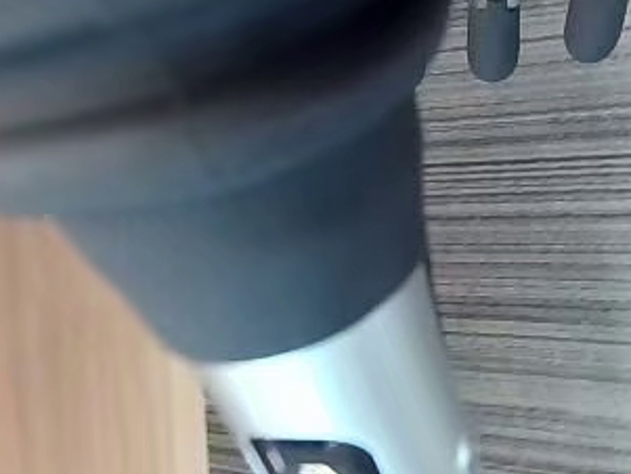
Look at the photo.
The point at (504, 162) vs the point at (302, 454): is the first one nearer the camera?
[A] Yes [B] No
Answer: [B] No
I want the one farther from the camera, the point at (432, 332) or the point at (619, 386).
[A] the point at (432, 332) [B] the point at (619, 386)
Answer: [B] the point at (619, 386)
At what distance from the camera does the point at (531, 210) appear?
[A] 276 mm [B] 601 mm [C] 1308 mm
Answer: [B] 601 mm
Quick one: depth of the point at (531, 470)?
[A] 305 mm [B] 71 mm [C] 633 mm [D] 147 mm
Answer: [C] 633 mm
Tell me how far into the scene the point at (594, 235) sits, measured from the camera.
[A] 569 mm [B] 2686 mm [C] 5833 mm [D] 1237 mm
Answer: [A] 569 mm
